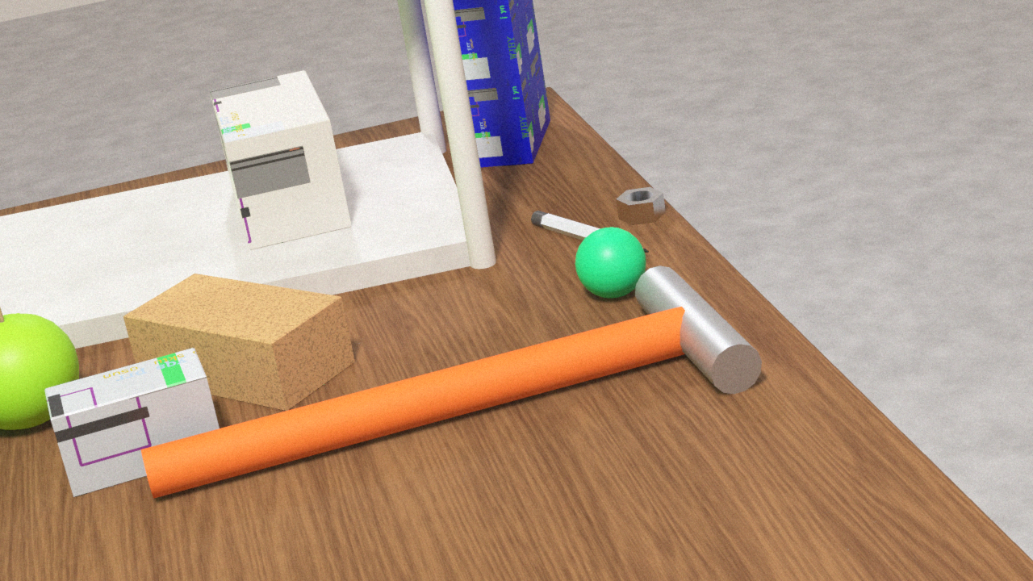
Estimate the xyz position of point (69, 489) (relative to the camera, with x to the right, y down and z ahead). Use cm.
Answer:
(-22.4, 10.0, 86.5)

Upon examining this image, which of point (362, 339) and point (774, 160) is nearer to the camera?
point (362, 339)

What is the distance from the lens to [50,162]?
4042 millimetres

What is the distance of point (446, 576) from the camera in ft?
2.441

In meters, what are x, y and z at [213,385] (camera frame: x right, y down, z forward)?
(-0.164, 0.051, 0.932)

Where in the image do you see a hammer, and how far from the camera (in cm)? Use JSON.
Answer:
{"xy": [470, 388], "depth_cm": 86.0}

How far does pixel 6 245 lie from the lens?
1.151 m

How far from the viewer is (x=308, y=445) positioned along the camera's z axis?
84.5 centimetres

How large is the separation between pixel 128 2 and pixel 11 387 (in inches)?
185.20

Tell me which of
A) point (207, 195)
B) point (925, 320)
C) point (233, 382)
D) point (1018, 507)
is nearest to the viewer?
point (233, 382)

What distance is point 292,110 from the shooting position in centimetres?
108.4

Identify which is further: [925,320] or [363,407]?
[925,320]

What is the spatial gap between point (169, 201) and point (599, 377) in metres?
0.424

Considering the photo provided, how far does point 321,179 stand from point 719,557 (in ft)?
1.446

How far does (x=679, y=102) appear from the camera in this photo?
3769 mm

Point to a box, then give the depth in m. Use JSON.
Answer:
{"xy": [247, 336], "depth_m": 0.901}

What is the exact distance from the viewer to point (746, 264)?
2950mm

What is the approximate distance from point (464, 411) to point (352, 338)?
13.4 cm

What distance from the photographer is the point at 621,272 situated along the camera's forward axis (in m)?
0.952
